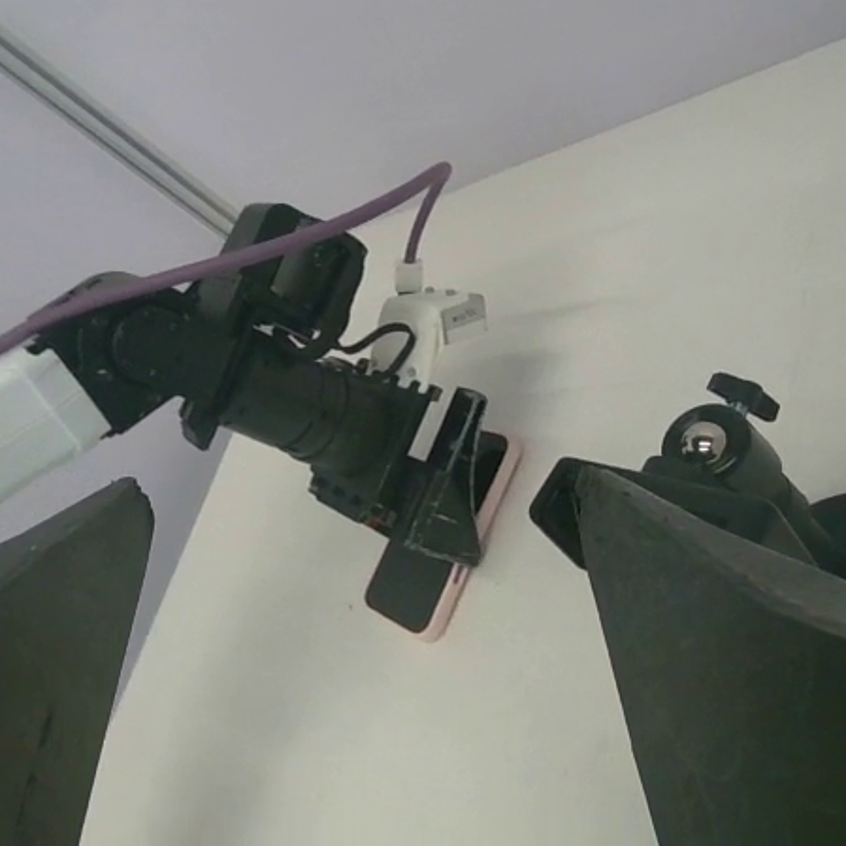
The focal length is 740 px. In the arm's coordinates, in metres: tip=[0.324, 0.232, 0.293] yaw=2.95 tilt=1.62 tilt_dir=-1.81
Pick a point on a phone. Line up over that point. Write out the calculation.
Phone: at (415, 590)
Spot straight below the gripper: (824, 788)
Error right in the picture ≈ -0.200 m
Error up in the picture ≈ 0.160 m
Picture right, in the arm's axes = (cos(yaw), sin(yaw)) = (cos(2.95), sin(2.95)) = (-0.982, 0.190)
Picture up, in the arm's axes = (-sin(yaw), cos(yaw)) = (-0.190, -0.982)
Move = error right × picture right + error up × picture up = -0.200 × (-0.982, 0.190) + 0.160 × (-0.190, -0.982) = (0.166, -0.195) m
Goal = tip + move = (0.324, 0.232) + (0.166, -0.195) = (0.490, 0.037) m
Length of the move = √(0.166² + (-0.195)²) = 0.256 m
Lined up already (within 0.02 m)? 0.256 ≥ 0.02, so no
